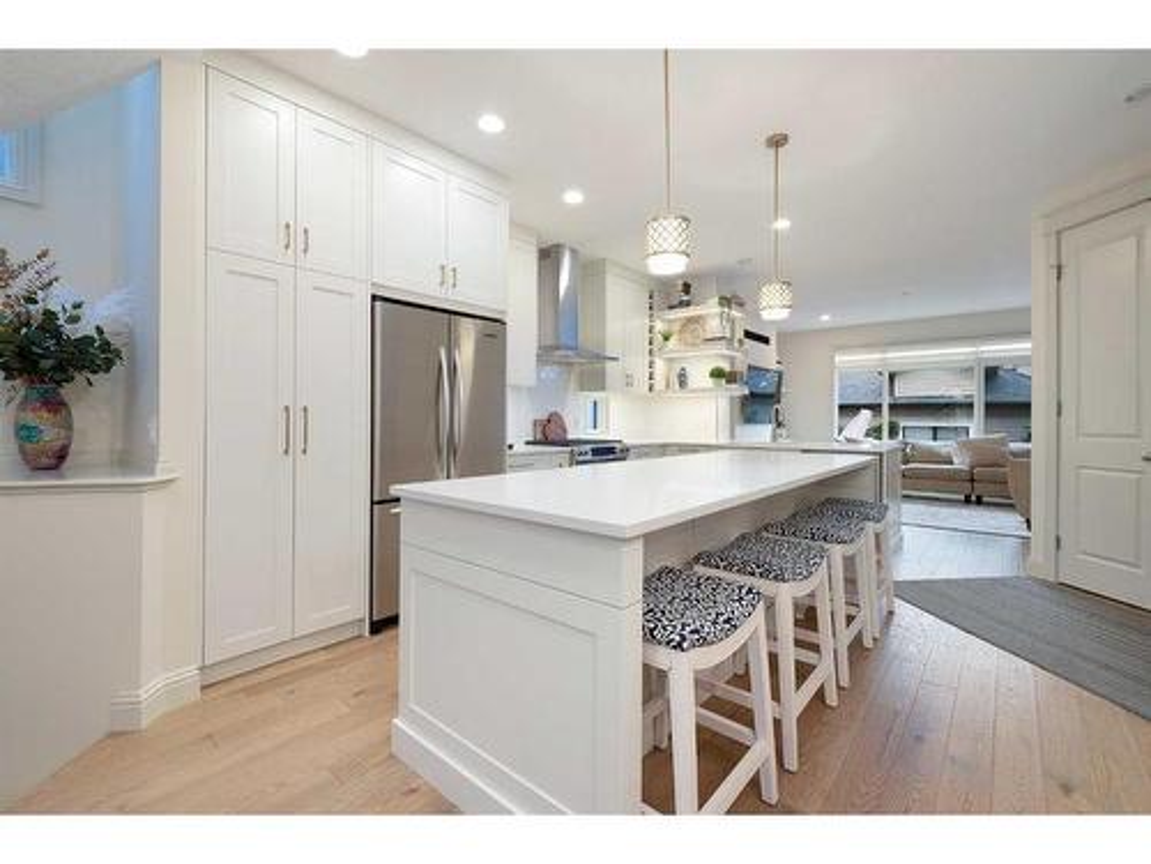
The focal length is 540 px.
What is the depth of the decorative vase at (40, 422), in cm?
199.2
